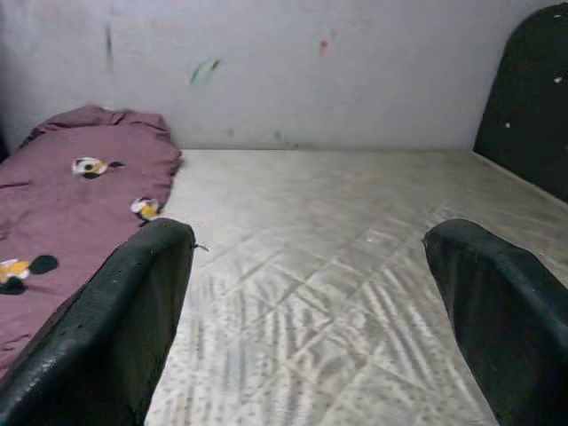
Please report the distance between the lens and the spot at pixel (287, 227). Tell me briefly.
It's about 0.892m away.
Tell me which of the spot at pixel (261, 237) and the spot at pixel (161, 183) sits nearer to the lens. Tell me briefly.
The spot at pixel (261, 237).
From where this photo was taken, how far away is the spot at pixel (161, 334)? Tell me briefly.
Around 0.081m.
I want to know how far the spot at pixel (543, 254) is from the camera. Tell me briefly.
I'd estimate 0.865m.
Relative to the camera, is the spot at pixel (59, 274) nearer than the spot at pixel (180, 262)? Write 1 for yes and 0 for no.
0
